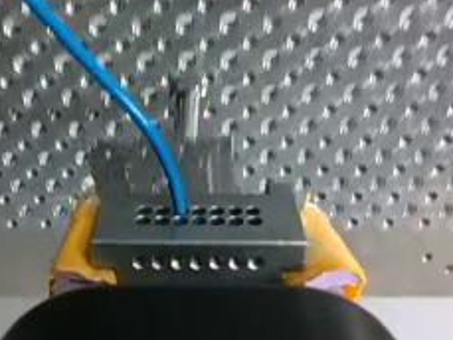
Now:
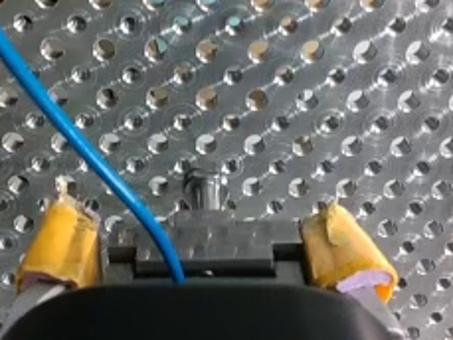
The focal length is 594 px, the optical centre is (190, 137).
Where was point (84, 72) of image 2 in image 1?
[76, 2]
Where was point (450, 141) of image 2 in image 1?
[402, 49]
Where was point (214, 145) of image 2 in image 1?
[194, 60]
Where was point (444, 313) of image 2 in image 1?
[401, 192]
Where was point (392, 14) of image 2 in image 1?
out of view
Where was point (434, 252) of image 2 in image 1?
[390, 142]
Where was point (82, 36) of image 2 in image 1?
out of view
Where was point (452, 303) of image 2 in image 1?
[407, 184]
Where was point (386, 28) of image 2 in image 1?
out of view
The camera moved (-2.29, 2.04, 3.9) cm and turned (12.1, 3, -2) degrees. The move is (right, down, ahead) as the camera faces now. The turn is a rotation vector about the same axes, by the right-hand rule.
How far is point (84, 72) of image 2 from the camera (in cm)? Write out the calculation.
In image 1: (76, 2)
Lens distortion: small
With the camera's turn undone = (76, 2) rotated by (-12.1, -3, 2) degrees = (49, 125)
Disparity in y = 125 - 72 = 53 px
Pixels from centre = 125 - 137 = -12 px
Depth = (focal length * move down - pixels from centre * move ahead) / disparity = (594 * 2.04 - (-12) * 3.9) / 53 = (1211.76 - (-46.8)) / 53 = 1258.56 / 53 = 23.7 cm
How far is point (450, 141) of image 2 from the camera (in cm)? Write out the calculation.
In image 1: (402, 49)
Lens distortion: small
With the camera's turn undone = (402, 49) rotated by (-12.1, -3, 2) degrees = (367, 182)
Disparity in x = 367 - 450 = -83 px
Pixels from centre = 367 - 190 = 177 px
Depth = (focal length * move right - pixels from centre * move ahead) / disparity = (594 * (-2.29) - 177 * 3.9) / (-83) = (-1360.26 - 690.3) / (-83) = -2050.56 / (-83) = 24.7 cm
